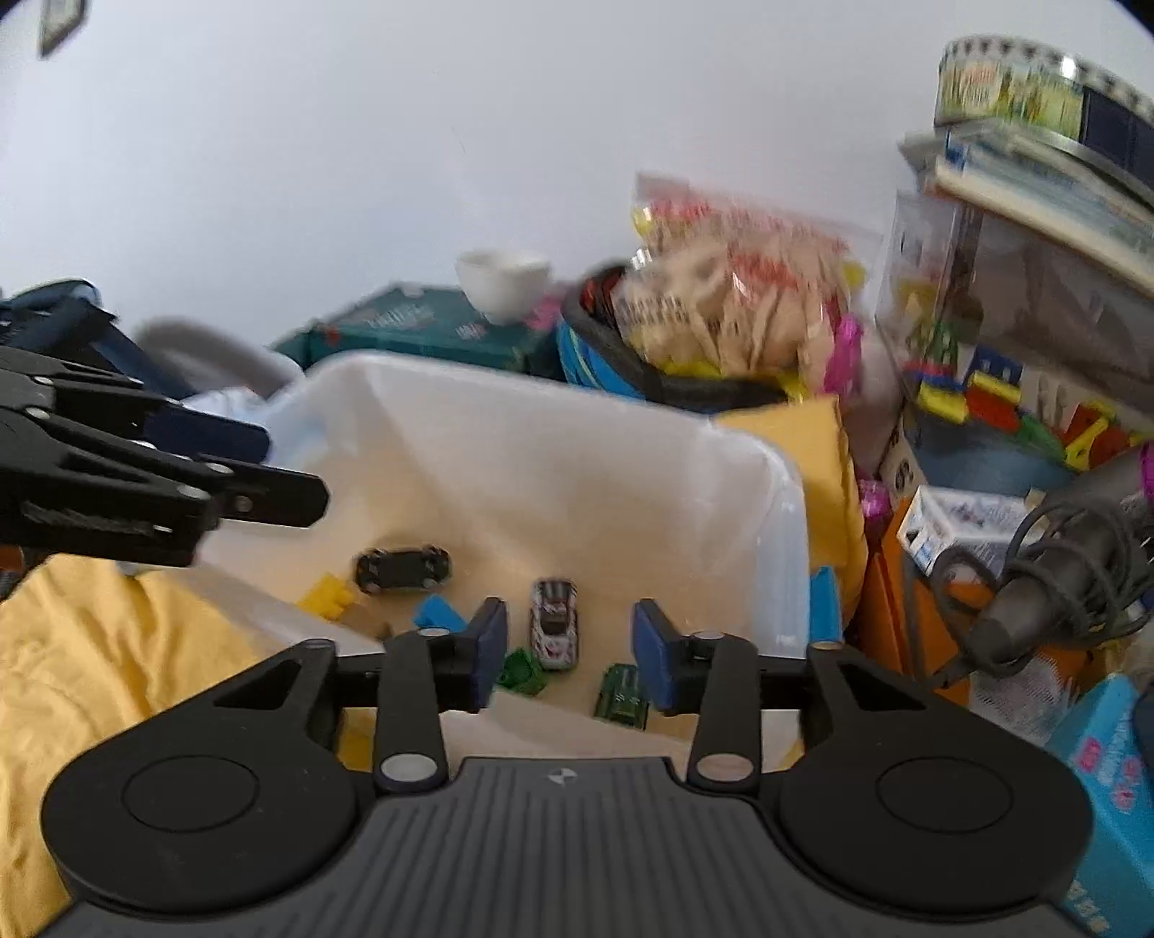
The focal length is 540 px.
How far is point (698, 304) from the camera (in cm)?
41.9
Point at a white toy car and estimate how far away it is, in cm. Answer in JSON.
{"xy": [554, 625], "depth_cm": 31.3}
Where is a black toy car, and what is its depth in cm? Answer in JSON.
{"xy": [402, 568], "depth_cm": 33.4}
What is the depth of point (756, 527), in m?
0.258
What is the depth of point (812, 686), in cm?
7.9
